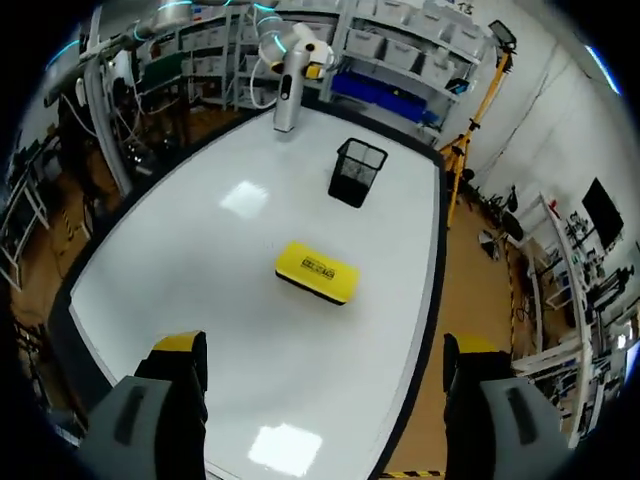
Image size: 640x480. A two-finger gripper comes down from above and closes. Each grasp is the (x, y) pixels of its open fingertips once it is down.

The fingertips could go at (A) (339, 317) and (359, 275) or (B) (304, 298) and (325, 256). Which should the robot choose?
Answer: B

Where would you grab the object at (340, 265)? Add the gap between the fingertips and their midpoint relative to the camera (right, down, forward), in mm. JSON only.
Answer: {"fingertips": [[306, 305], [324, 252]], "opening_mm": 88, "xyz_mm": [-13, 46, 295]}

